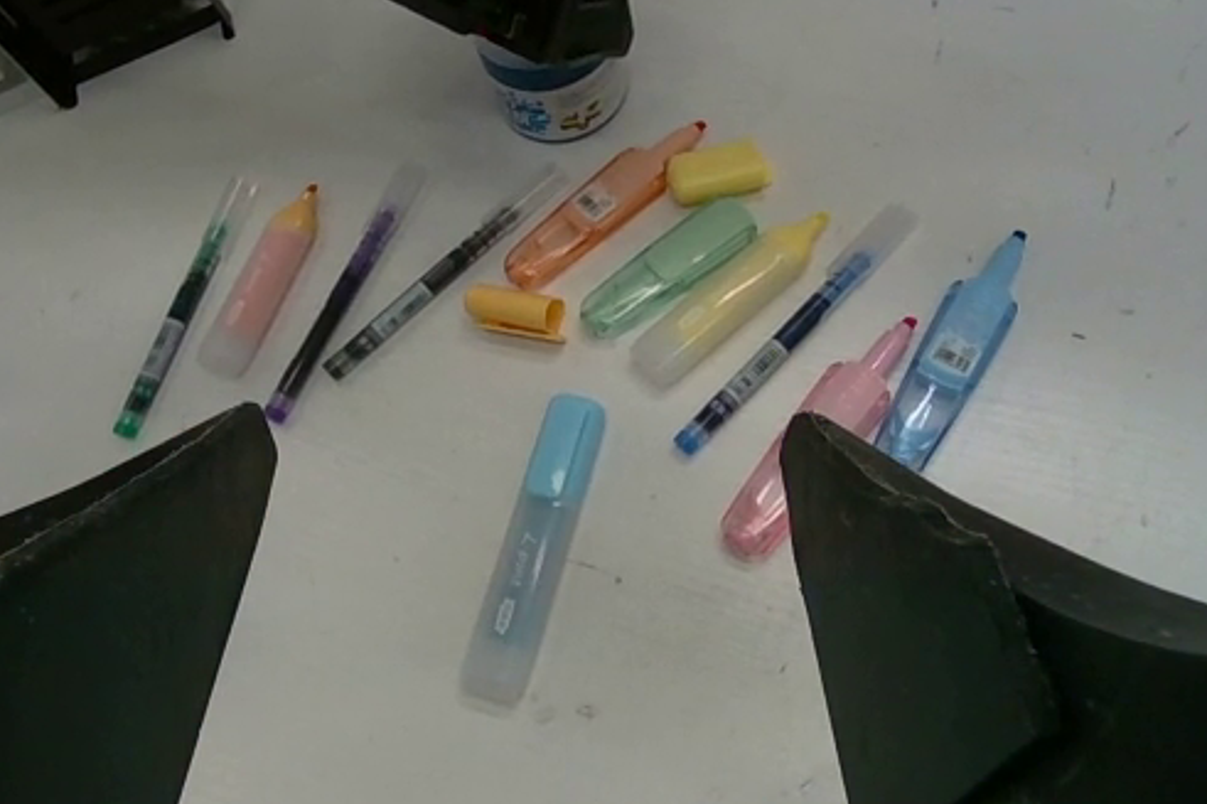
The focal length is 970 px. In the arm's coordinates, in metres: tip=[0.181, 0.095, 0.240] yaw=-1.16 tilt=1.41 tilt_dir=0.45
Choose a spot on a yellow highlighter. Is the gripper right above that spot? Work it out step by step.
Yellow highlighter: at (765, 271)
Where the gripper would land: (683, 680)
Offset right in the image ≈ 0.044 m
Offset up in the image ≈ 0.158 m
Image right, in the arm's axes = (cos(yaw), sin(yaw)) = (cos(-1.16), sin(-1.16)) = (0.399, -0.917)
Image up, in the arm's axes = (-sin(yaw), cos(yaw)) = (0.917, 0.399)
Move = offset right * image right + offset up * image up = 0.044 * (0.399, -0.917) + 0.158 * (0.917, 0.399) = (0.162, 0.023) m
Target = tip + move = (0.181, 0.095) + (0.162, 0.023) = (0.343, 0.118) m
Distance to move = sqrt(0.162^2 + 0.023^2) = 0.164 m
Lined up (within 0.02 m)? 0.164 >= 0.02, so no
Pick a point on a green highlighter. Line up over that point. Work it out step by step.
Green highlighter: at (716, 229)
Where the gripper would land: (683, 680)
Offset right in the image ≈ 0.025 m
Offset up in the image ≈ 0.180 m
Image right, in the arm's axes = (cos(yaw), sin(yaw)) = (cos(-1.16), sin(-1.16)) = (0.399, -0.917)
Image up, in the arm's axes = (-sin(yaw), cos(yaw)) = (0.917, 0.399)
Move = offset right * image right + offset up * image up = 0.025 * (0.399, -0.917) + 0.180 * (0.917, 0.399) = (0.175, 0.049) m
Target = tip + move = (0.181, 0.095) + (0.175, 0.049) = (0.356, 0.144) m
Distance to move = sqrt(0.175^2 + 0.049^2) = 0.182 m
Lined up to begin with (within 0.02 m)? 0.182 >= 0.02, so no
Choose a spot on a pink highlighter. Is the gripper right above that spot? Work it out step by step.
Pink highlighter: at (851, 394)
Where the gripper would land: (683, 680)
Offset right in the image ≈ 0.070 m
Offset up in the image ≈ 0.099 m
Image right, in the arm's axes = (cos(yaw), sin(yaw)) = (cos(-1.16), sin(-1.16)) = (0.399, -0.917)
Image up, in the arm's axes = (-sin(yaw), cos(yaw)) = (0.917, 0.399)
Move = offset right * image right + offset up * image up = 0.070 * (0.399, -0.917) + 0.099 * (0.917, 0.399) = (0.119, -0.025) m
Target = tip + move = (0.181, 0.095) + (0.119, -0.025) = (0.300, 0.070) m
Distance to move = sqrt(0.119^2 + (-0.025)^2) = 0.122 m
Lined up (within 0.02 m)? 0.122 >= 0.02, so no
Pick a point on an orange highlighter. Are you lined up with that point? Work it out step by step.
Orange highlighter: at (628, 185)
Where the gripper would land: (683, 680)
Offset right in the image ≈ -0.013 m
Offset up in the image ≈ 0.208 m
Image right, in the arm's axes = (cos(yaw), sin(yaw)) = (cos(-1.16), sin(-1.16)) = (0.399, -0.917)
Image up, in the arm's axes = (-sin(yaw), cos(yaw)) = (0.917, 0.399)
Move = offset right * image right + offset up * image up = -0.013 * (0.399, -0.917) + 0.208 * (0.917, 0.399) = (0.186, 0.095) m
Target = tip + move = (0.181, 0.095) + (0.186, 0.095) = (0.367, 0.190) m
Distance to move = sqrt(0.186^2 + 0.095^2) = 0.209 m
Lined up (within 0.02 m)? 0.209 >= 0.02, so no
